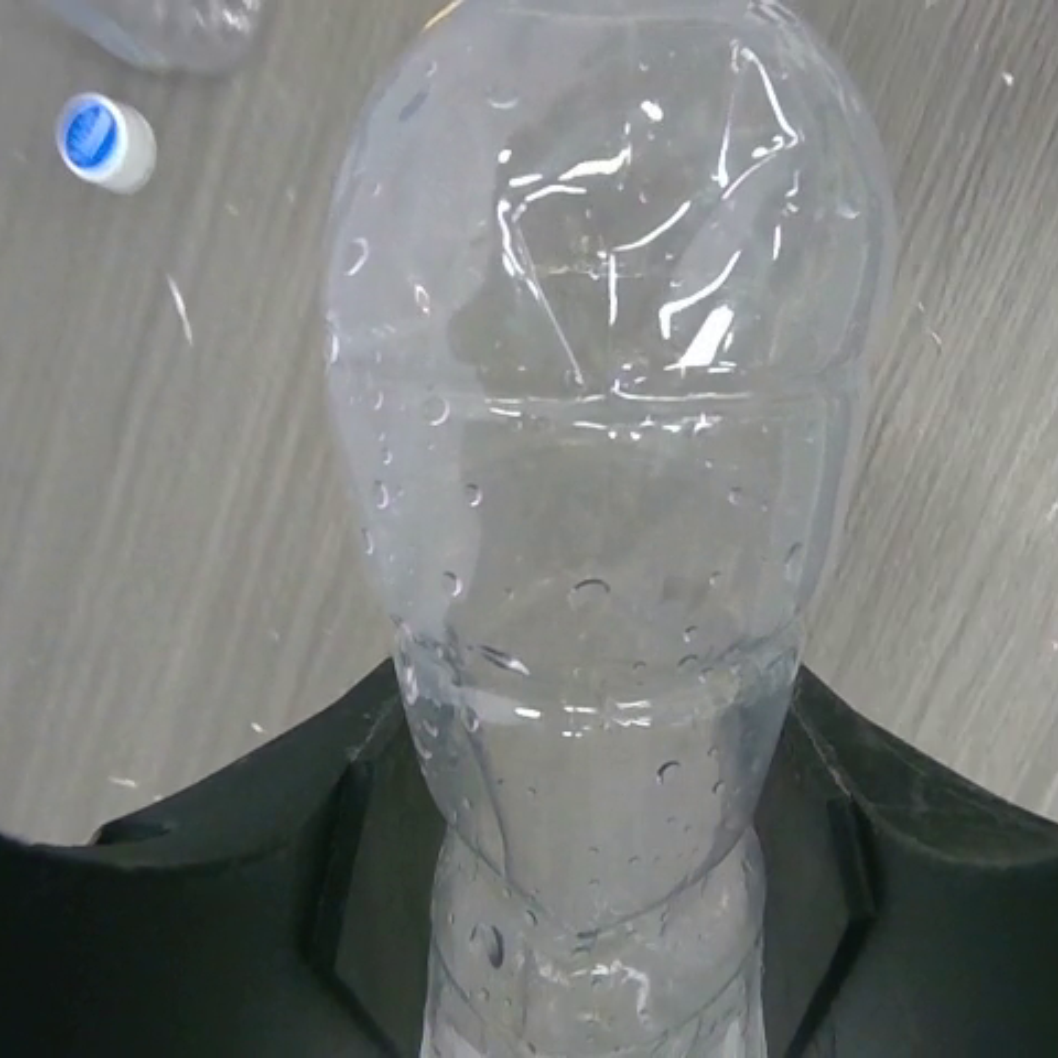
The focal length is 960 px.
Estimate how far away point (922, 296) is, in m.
0.290
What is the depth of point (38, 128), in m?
0.366
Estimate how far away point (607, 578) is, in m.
0.093
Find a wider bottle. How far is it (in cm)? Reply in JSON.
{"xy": [607, 287], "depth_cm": 8.8}
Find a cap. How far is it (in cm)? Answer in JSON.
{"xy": [106, 142], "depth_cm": 34.2}
